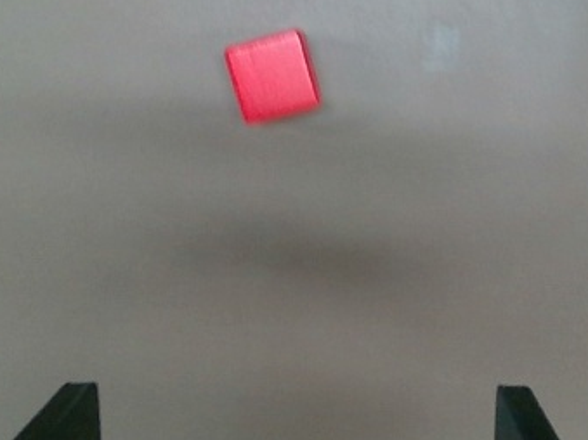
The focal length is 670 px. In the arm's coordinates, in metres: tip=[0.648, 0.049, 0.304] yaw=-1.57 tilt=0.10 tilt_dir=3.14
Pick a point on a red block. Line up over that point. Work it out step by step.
Red block: at (271, 75)
Where the gripper would land: (327, 152)
Error right in the image: about -0.032 m
Error up in the image: about 0.058 m
Image right, in the arm's axes = (cos(yaw), sin(yaw)) = (cos(-1.57), sin(-1.57)) = (0.001, -1.000)
Image up, in the arm's axes = (-sin(yaw), cos(yaw)) = (1.000, 0.001)
Move = error right * image right + error up * image up = -0.032 * (0.001, -1.000) + 0.058 * (1.000, 0.001) = (0.058, 0.032) m
Target = tip + move = (0.648, 0.049) + (0.058, 0.032) = (0.706, 0.081) m
Distance to move = sqrt(0.058^2 + 0.032^2) = 0.066 m
Lined up already (within 0.02 m)? 0.066 >= 0.02, so no
